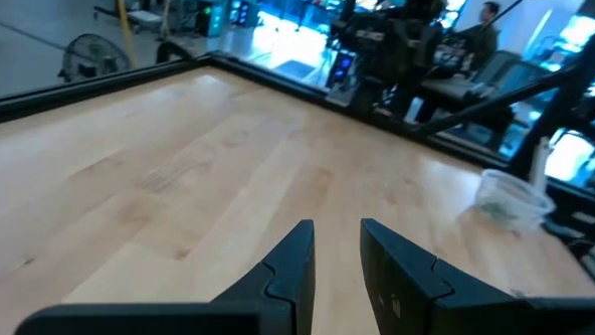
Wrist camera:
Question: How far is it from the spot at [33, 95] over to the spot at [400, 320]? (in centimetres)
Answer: roughly 47.2 cm

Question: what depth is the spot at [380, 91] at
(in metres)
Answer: roughly 0.707 m

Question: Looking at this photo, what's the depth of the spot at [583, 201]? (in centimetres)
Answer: roughly 68.6 cm

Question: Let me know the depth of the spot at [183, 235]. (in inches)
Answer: roughly 11.3 in

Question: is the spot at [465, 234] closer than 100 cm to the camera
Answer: yes

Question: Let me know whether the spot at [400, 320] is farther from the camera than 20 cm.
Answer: no

